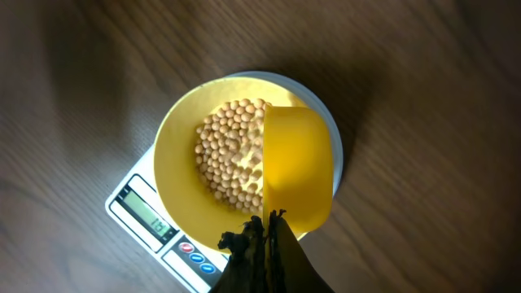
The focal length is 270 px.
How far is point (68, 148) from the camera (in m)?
0.272
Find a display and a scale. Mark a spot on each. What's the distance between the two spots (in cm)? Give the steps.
Display: at (142, 208), depth: about 25.3 cm
Scale: at (192, 261), depth: about 25.7 cm
Offset in the image plane: about 7.1 cm
Depth offset = 25.7 - 25.3 = 0.4 cm
Distance = sqrt(offset in the image plane^2 + depth offset^2) = sqrt(7.1^2 + 0.4^2) = 7.1 cm
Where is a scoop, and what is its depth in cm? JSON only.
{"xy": [297, 157], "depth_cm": 11.4}
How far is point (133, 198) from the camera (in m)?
0.253
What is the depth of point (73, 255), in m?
0.291
